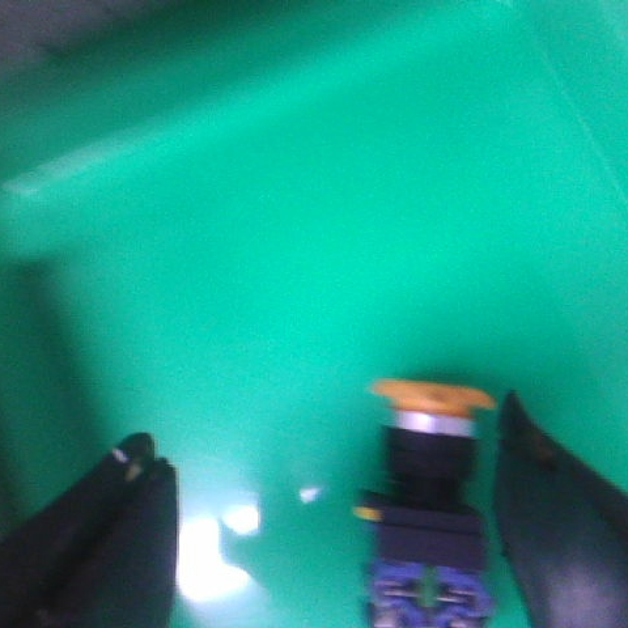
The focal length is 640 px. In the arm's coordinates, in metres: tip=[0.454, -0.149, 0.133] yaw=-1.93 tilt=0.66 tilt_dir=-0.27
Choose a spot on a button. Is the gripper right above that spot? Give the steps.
Button: at (428, 491)
Spot straight below the gripper: (355, 487)
Offset right in the image ≈ 0.023 m
Offset up in the image ≈ -0.002 m
Image right, in the arm's axes = (cos(yaw), sin(yaw)) = (cos(-1.93), sin(-1.93)) = (-0.352, -0.936)
Image up, in the arm's axes = (-sin(yaw), cos(yaw)) = (0.936, -0.352)
Move = offset right · image right + offset up · image up = 0.023 · (-0.352, -0.936) + (-0.002) · (0.936, -0.352) = (-0.010, -0.021) m
Target = tip + move = (0.454, -0.149) + (-0.010, -0.021) = (0.444, -0.170) m
Length of the move = √((-0.010)² + (-0.021)²) = 0.023 m
Lined up (within 0.02 m)? 0.023 ≥ 0.02, so no
